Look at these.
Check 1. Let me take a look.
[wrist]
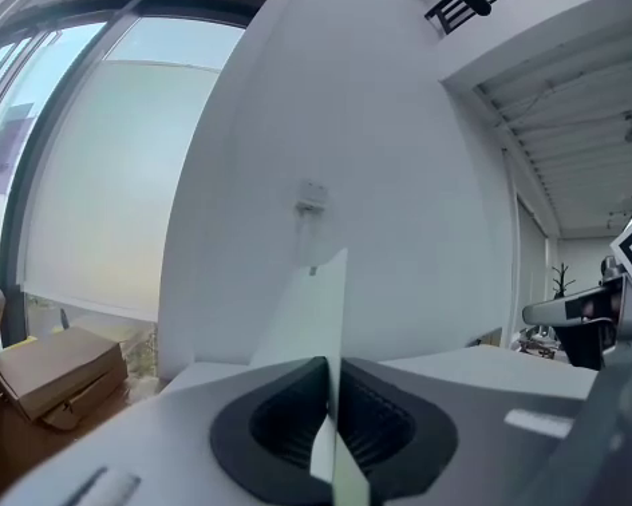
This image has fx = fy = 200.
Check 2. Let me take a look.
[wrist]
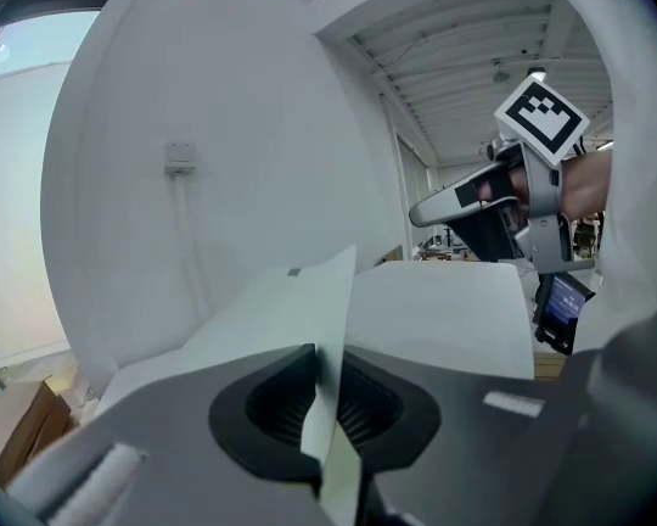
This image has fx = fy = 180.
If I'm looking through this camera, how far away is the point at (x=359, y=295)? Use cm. 61.6
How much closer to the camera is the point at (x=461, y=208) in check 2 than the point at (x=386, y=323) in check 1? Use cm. 54.5
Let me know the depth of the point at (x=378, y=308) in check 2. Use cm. 49.9
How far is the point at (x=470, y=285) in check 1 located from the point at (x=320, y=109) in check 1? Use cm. 119.9
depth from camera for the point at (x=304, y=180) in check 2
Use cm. 73.6
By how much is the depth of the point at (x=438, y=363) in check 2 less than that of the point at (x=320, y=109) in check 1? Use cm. 38.2
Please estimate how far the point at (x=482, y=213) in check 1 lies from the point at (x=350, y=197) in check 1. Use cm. 115.7
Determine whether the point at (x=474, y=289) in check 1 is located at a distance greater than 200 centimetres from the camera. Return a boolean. False
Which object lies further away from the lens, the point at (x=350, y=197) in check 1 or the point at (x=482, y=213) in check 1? point at (x=482, y=213) in check 1
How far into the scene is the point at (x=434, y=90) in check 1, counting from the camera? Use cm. 103.2
